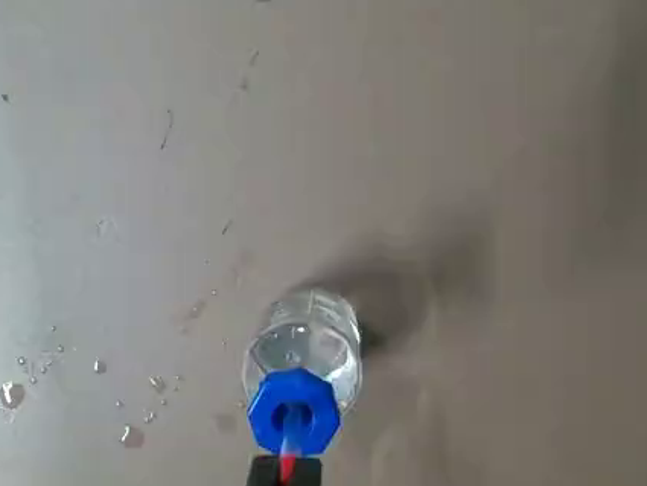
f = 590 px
* **farthest of pixel (87, 81) and the red dropper bulb at (286, 468):** Pixel (87, 81)
* **direct distance the red dropper bulb at (286, 468)–pixel (216, 352):** 19.8 centimetres
* **pixel (215, 156) distance from pixel (425, 188):** 11.2 centimetres
* **pixel (370, 111) depth (from camera):** 30.8 centimetres
* **distant one of pixel (215, 156), pixel (273, 428):** Pixel (215, 156)
* **pixel (216, 352) z-depth:** 33.3 centimetres
* **lens-to-pixel (477, 150) distance:** 31.1 centimetres
